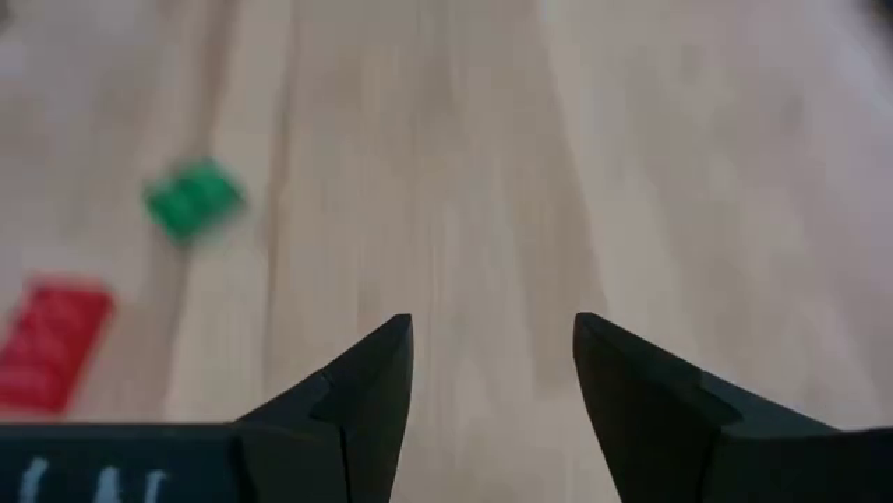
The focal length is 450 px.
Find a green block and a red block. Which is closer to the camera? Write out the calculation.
Green block: pixel (193, 200), depth ≈ 24.1 cm
Red block: pixel (70, 306), depth ≈ 21.6 cm
Depths: 21.6 < 24.1
Closer to the camera: red block
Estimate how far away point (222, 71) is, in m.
0.308
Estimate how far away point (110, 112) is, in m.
0.286
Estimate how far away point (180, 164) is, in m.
0.272
